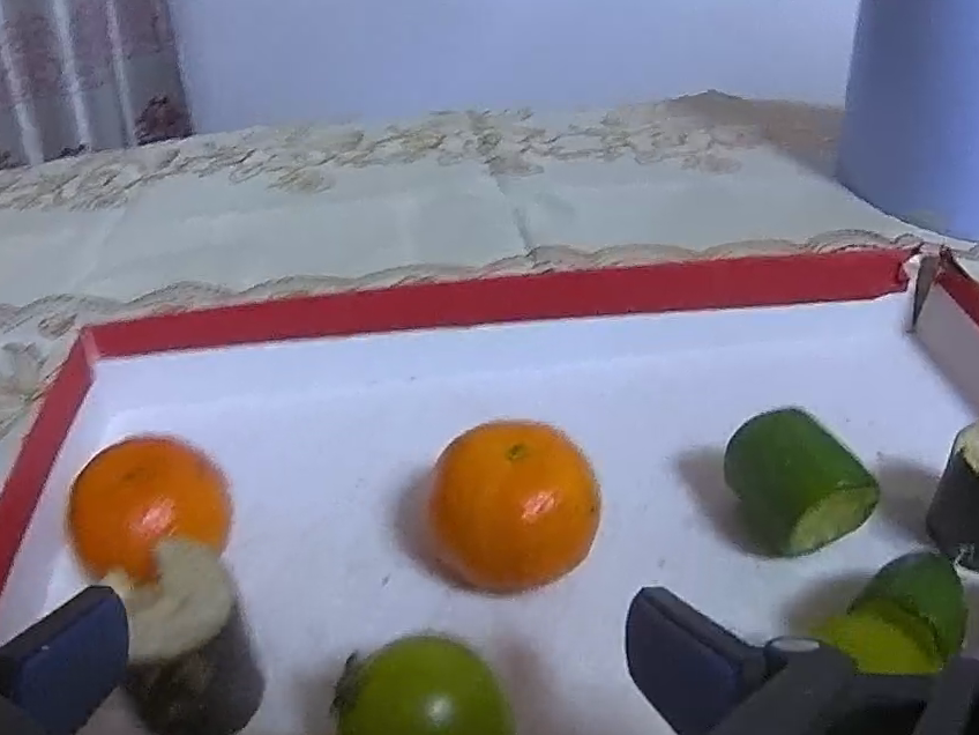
To grasp the orange at 514,497, the gripper must open about 0.041 meters.
The distance between the camera and the orange at 514,497 comes out to 0.195 meters.
In camera coordinates, the green round fruit at 424,717 has a depth of 0.152 meters.
